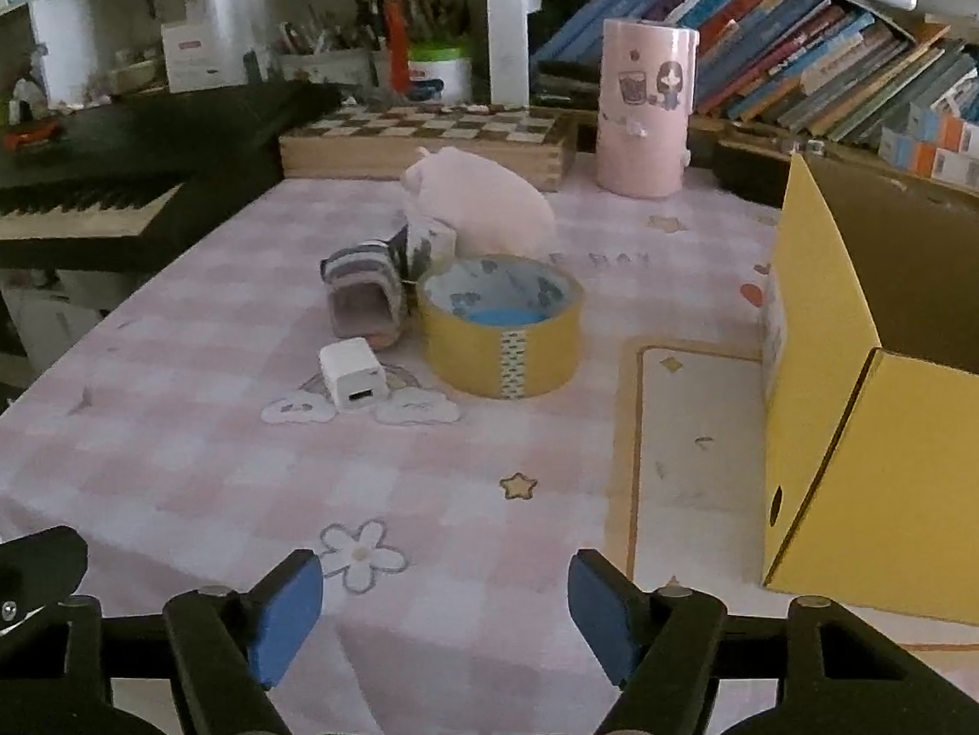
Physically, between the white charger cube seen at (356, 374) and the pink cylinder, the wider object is the pink cylinder.
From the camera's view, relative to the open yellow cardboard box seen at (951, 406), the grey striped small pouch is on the left.
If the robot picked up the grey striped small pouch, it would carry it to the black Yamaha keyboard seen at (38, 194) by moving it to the left in the frame.
